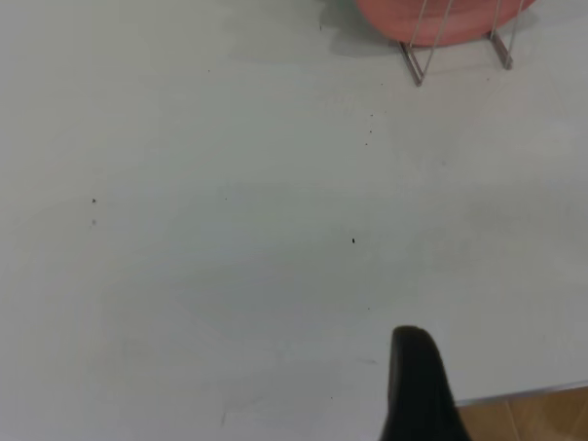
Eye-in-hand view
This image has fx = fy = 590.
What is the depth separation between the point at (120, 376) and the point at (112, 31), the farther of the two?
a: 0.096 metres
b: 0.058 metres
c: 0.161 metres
c
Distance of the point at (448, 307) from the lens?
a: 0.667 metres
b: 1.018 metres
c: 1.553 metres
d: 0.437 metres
d
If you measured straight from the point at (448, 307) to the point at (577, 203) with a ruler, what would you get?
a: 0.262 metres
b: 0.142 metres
b
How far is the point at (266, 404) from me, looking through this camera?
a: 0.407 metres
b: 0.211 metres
a
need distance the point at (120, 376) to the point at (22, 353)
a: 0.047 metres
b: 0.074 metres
b
